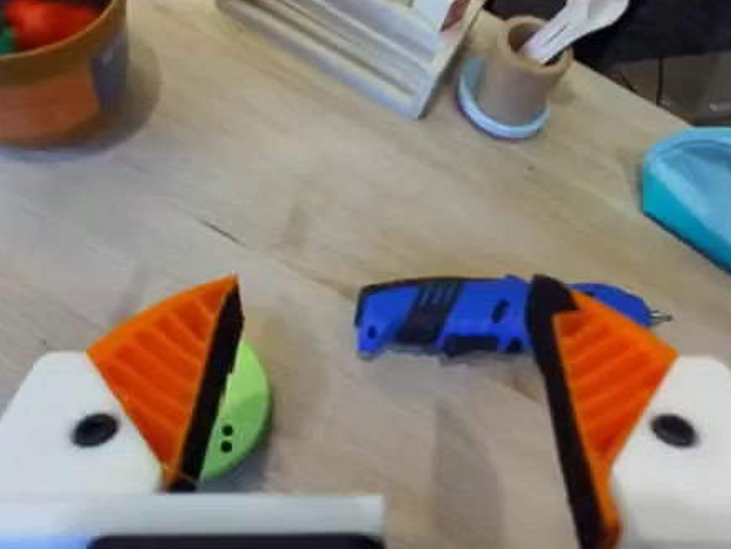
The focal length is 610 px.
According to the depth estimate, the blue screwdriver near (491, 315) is 15.0 inches from the camera.
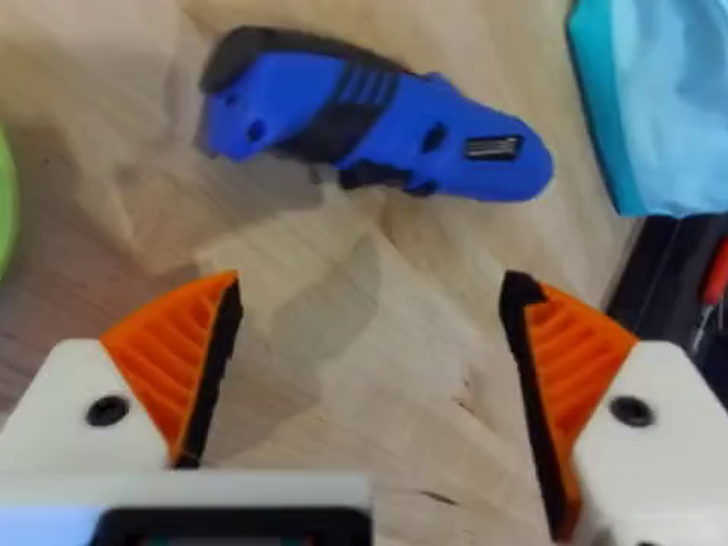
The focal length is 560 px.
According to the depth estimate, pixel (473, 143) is 9.7 inches from the camera.
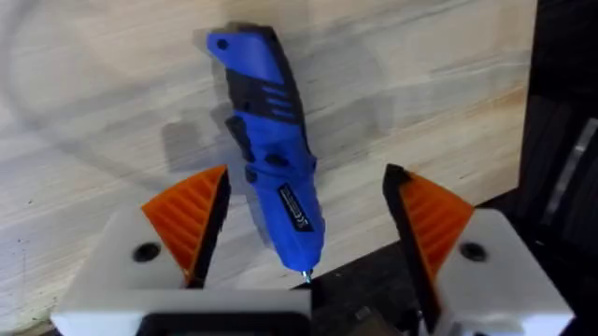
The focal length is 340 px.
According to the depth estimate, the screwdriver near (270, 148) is 9.3 inches from the camera.
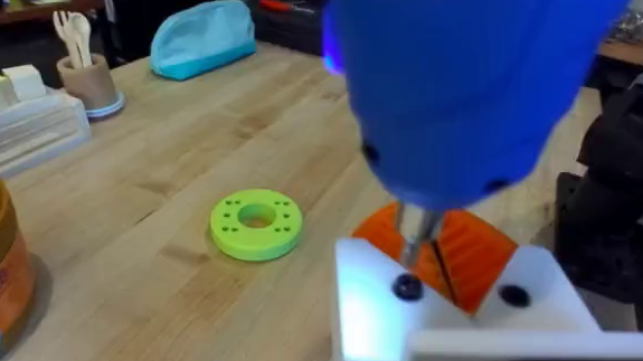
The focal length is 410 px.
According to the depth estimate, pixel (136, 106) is 23.1 inches from the camera.
